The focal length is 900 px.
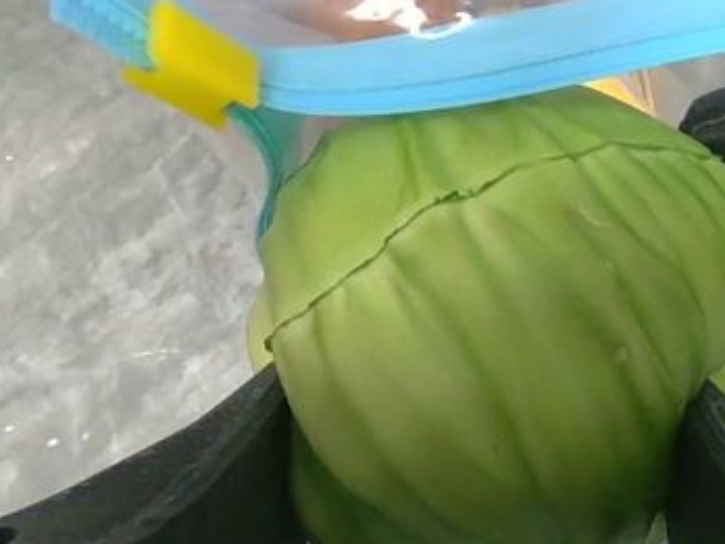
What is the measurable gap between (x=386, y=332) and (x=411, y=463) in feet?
0.053

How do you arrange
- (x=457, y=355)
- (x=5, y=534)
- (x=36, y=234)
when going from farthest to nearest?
(x=36, y=234) → (x=457, y=355) → (x=5, y=534)

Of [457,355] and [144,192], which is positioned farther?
[144,192]

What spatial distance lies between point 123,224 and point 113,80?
0.171 ft

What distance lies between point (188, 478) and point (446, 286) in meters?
0.036

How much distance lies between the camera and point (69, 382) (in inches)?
14.06

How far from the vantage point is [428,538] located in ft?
0.372

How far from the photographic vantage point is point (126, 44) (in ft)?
0.352

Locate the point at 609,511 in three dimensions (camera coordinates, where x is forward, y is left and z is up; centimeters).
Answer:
(11.2, -3.2, -3.1)

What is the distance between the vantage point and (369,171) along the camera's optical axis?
120 mm

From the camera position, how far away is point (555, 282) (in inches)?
4.25

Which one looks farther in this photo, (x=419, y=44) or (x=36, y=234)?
(x=36, y=234)

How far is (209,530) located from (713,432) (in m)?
0.058

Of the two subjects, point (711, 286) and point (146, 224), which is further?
point (146, 224)

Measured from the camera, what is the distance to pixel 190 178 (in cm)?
35.6

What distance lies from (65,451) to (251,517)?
0.277 meters

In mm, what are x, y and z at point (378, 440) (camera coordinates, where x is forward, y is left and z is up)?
(111, -2, -20)

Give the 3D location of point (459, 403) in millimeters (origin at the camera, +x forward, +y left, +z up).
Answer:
(108, -12, -16)

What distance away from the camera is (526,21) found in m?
0.120

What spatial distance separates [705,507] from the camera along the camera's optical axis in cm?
10.0

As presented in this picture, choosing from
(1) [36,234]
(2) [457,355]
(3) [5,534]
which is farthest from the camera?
(1) [36,234]

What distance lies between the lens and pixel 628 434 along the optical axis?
110mm
